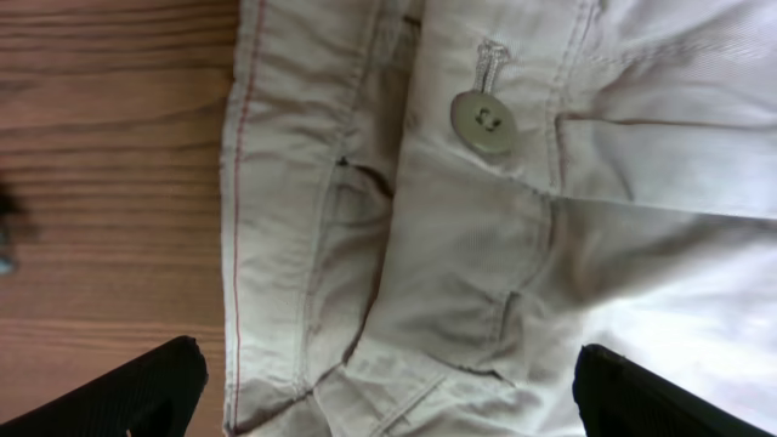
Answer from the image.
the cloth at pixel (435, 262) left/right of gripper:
Right.
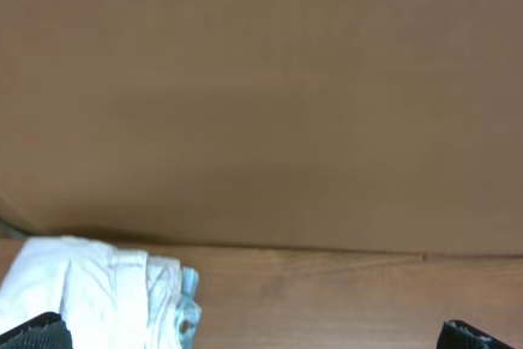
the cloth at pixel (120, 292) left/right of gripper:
Left.
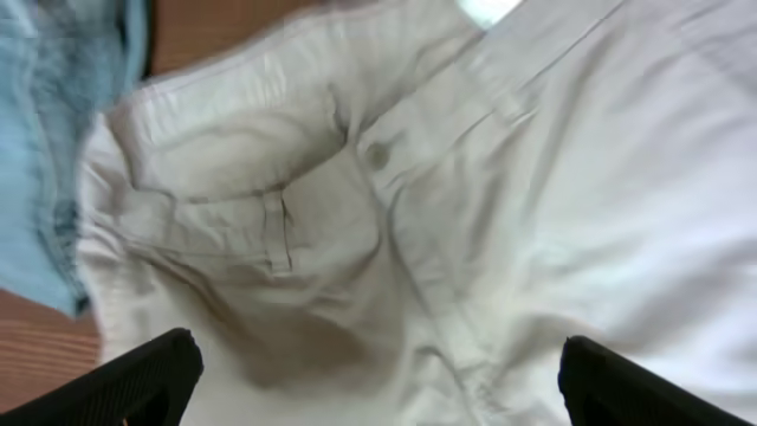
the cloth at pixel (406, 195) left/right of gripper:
Right.
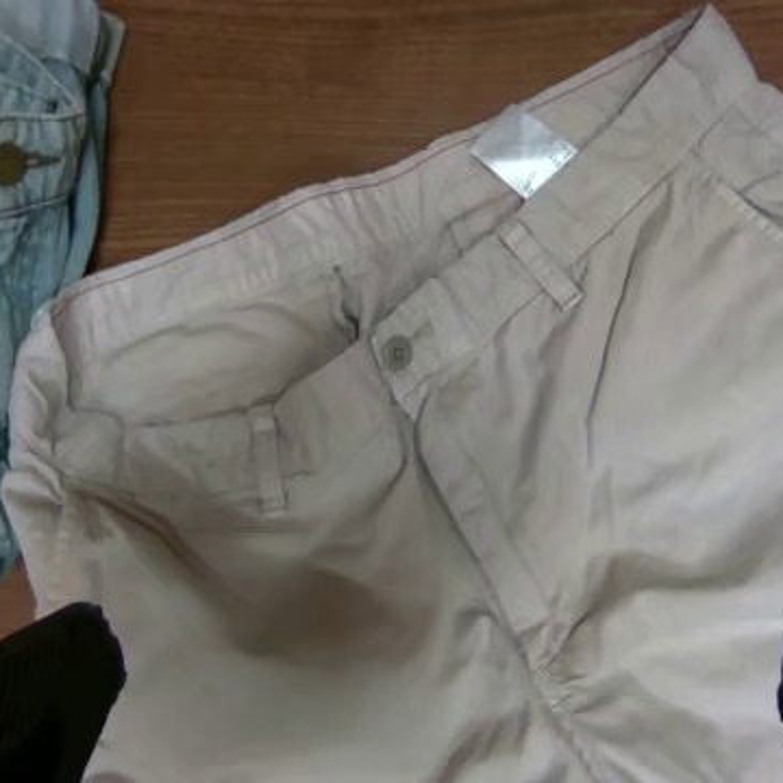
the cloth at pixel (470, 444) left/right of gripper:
Right.
